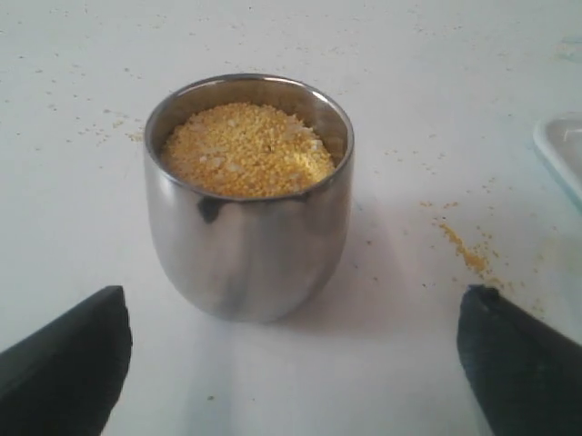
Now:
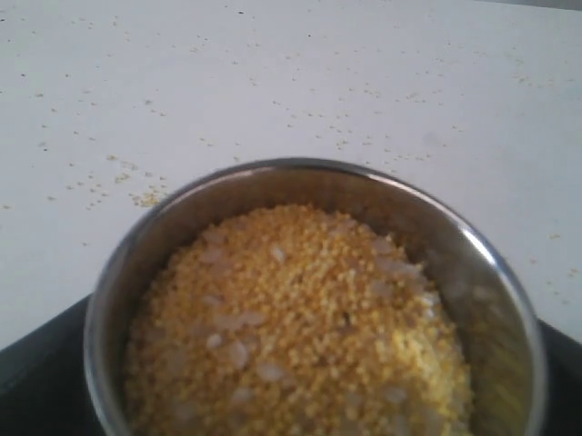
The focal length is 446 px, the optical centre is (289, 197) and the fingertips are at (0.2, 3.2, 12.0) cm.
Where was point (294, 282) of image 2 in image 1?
[241, 134]
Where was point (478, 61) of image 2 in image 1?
[387, 18]
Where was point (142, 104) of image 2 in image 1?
[122, 71]
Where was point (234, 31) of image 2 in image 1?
[186, 8]
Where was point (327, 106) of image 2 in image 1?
[268, 62]
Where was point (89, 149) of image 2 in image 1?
[88, 106]
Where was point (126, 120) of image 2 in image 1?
[112, 83]
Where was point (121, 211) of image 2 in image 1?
[122, 145]
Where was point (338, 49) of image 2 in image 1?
[274, 17]
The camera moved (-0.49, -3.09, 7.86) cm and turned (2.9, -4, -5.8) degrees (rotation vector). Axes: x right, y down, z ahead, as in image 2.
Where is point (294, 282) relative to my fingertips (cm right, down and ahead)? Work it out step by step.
Same point in image 1: (241, 134)
Lens distortion: small
Corrected for the turn = (241, 134) rotated by (-2.9, 4, 5.8) degrees = (278, 154)
Parallax in y = 154 - 282 = -128 px
Pixels from centre = 154 - 197 = -43 px
Depth = (focal length * move down - pixels from centre * move ahead) / parallax = (446 * (-3.09) - (-43) * 7.86) / (-128) = (-1378.14 - (-337.98)) / (-128) = -1040.16 / (-128) = 8.1 cm
Right of the camera = (x - centre x) * depth / focal length = (294 - 289) * 8.1 / 446 = 0.1 cm
Down from the camera = (y - centre y) * depth / focal length = (282 - 197) * 8.1 / 446 = 1.5 cm
From the fingertips = (right, down, depth) - fingertips = (0.1, 1.5, 8.1) - (0.2, 3.2, 12.0) = (-0.1, -1.7, -3.9) cm
Is that point where the fingertips would close? no
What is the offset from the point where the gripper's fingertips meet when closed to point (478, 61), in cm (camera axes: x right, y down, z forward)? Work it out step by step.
Same point in image 1: (387, 18)
Lens distortion: small
Corrected for the turn = (387, 18) rotated by (-2.9, 4, 5.8) degrees = (435, 53)
Parallax in x = 435 - 478 = -43 px
Pixels from centre = 435 - 289 = 146 px
Depth = (focal length * move right - pixels from centre * move ahead) / parallax = (446 * (-0.49) - 146 * 7.86) / (-43) = (-218.54 - 1147.56) / (-43) = -1366.1 / (-43) = 31.8 cm
Right of the camera = (x - centre x) * depth / focal length = (478 - 289) * 31.8 / 446 = 13.5 cm
Down from the camera = (y - centre y) * depth / focal length = (61 - 197) * 31.8 / 446 = -9.7 cm
From the fingertips = (right, down, depth) - fingertips = (13.5, -9.7, 31.8) - (0.2, 3.2, 12.0) = (13.3, -12.9, 19.8) cm
Is that point where the fingertips would close? no
